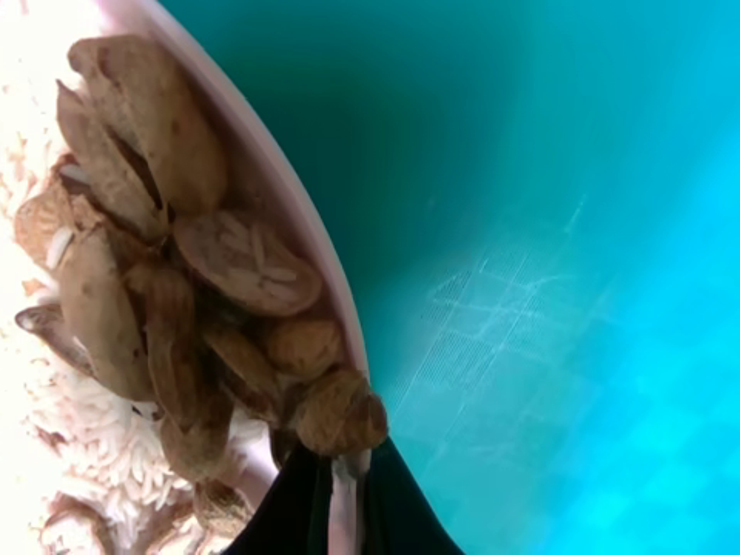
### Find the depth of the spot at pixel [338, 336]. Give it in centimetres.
around 7.9 cm

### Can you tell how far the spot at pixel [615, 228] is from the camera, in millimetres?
around 89 mm

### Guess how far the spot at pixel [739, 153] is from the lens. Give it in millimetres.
around 84 mm

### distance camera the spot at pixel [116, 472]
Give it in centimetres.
around 9.2 cm

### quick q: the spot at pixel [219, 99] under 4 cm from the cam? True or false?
false

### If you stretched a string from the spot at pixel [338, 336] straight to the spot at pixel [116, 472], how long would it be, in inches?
around 2.1 in

